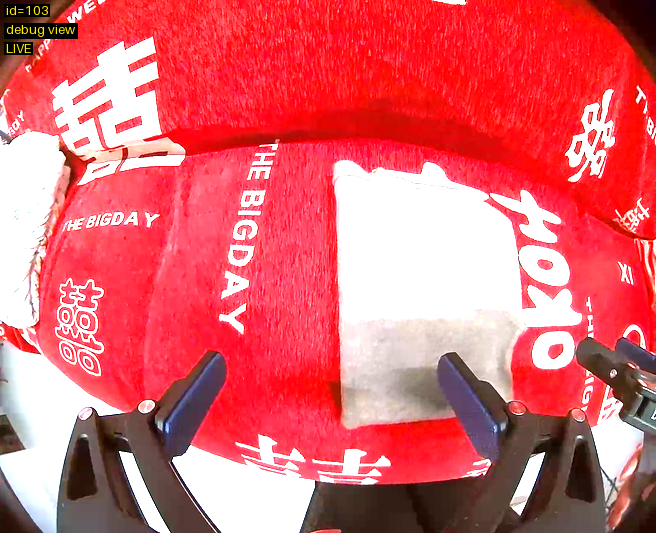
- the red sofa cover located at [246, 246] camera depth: 308 millimetres
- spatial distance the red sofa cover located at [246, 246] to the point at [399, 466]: 351 millimetres
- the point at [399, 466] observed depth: 258 millimetres
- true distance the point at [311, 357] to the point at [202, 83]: 405 millimetres
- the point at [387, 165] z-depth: 344 millimetres
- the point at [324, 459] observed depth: 260 millimetres
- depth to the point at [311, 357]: 272 millimetres
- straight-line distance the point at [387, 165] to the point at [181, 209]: 328 millimetres
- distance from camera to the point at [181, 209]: 346 millimetres
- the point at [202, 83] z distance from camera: 250 millimetres
